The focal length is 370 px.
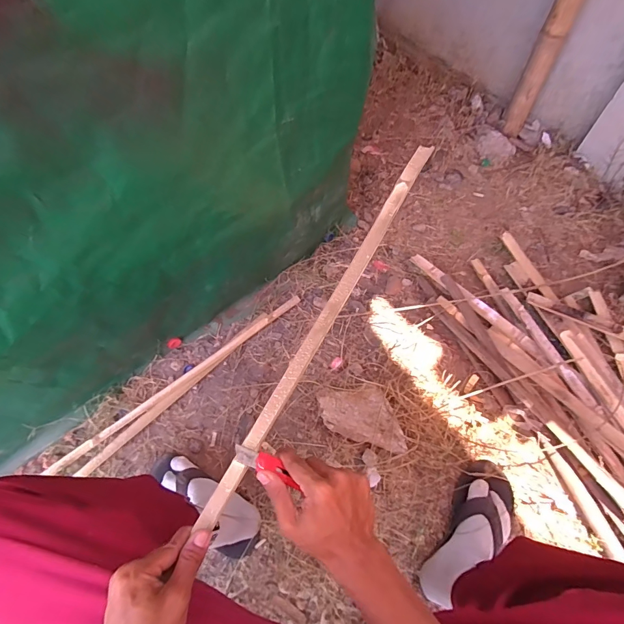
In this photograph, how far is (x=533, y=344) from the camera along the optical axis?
86.6 centimetres

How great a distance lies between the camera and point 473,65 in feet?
4.401

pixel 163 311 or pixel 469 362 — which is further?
pixel 469 362

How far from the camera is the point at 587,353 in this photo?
842 millimetres

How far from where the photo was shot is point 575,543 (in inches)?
27.54

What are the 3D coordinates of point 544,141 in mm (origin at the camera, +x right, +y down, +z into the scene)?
(756, -553, 1212)

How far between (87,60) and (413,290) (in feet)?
2.694

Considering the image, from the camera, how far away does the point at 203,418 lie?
0.871 m

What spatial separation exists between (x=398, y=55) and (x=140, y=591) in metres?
1.717

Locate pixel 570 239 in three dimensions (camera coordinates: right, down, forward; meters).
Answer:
(0.714, -0.200, 1.029)

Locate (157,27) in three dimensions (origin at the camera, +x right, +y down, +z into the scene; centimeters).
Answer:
(-16.1, -29.8, 39.1)

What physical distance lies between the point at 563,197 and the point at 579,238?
0.157 metres

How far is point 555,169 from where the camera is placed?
1.153m

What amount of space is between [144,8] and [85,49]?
0.072 m

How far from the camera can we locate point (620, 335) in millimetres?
843

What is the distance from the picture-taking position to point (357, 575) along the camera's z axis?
36.9 cm

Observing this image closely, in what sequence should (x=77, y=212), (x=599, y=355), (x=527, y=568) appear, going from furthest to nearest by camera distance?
(x=599, y=355), (x=527, y=568), (x=77, y=212)

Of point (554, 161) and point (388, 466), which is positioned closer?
point (388, 466)

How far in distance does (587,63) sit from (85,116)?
133.7 centimetres

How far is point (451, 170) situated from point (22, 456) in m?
1.376

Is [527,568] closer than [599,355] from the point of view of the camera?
Yes

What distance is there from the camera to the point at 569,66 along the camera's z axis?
1122mm

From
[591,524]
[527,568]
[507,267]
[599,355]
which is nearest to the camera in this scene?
[527,568]
